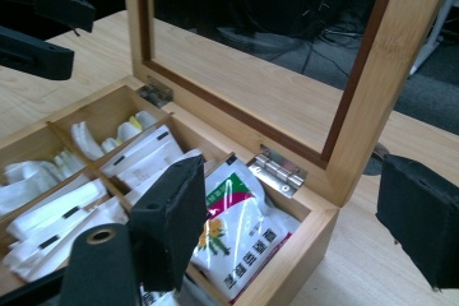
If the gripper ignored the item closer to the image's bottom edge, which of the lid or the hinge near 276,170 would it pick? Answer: The lid
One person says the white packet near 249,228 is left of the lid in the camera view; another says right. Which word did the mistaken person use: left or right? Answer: Right
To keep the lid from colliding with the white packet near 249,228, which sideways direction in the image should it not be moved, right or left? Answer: Left
